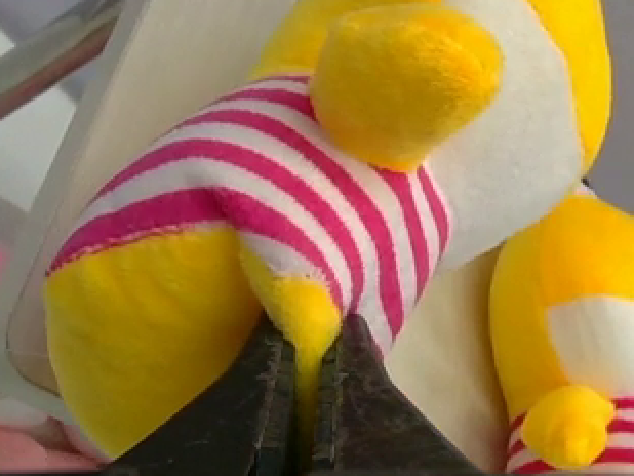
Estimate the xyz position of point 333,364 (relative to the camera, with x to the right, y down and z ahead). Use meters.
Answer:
(0.002, 0.018, 0.114)

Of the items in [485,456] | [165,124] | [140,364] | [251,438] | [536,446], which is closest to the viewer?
[251,438]

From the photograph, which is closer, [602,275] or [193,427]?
[193,427]

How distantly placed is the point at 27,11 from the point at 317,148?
524 mm

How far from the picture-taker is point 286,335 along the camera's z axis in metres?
0.12

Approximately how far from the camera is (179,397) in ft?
0.43

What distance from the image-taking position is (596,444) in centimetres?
28.0

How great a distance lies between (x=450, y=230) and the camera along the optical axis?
169mm

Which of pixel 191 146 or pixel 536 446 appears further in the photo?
pixel 536 446

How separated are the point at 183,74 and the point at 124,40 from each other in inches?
0.79

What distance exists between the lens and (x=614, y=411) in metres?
0.30

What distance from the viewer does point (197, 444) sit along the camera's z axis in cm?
8.6

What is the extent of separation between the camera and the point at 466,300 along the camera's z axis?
33.9 centimetres

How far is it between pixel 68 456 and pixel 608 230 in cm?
29.9

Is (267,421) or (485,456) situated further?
(485,456)

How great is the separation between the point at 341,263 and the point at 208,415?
4.5 centimetres

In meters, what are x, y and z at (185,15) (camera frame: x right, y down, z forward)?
(-0.041, -0.069, 0.252)

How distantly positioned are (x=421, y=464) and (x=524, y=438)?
0.23 m

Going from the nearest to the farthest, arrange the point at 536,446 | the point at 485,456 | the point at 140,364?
the point at 140,364 < the point at 536,446 < the point at 485,456

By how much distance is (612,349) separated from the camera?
0.972ft

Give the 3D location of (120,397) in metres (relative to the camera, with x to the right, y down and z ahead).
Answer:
(-0.032, 0.026, 0.133)

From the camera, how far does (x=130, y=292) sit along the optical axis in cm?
12.8

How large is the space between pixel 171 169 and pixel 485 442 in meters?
0.23
